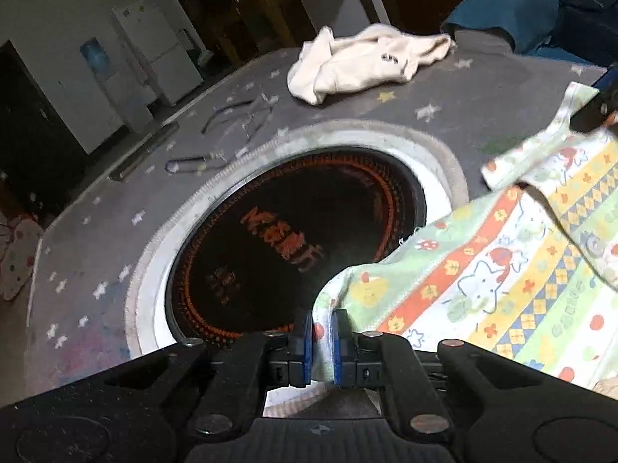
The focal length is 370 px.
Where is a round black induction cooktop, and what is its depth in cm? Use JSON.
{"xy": [325, 211], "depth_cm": 30.2}
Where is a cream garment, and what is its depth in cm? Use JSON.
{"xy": [348, 65], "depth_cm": 42.5}
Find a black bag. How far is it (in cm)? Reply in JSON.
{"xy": [597, 27], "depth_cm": 70.7}
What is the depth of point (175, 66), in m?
3.821
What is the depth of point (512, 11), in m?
0.864
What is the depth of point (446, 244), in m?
0.190
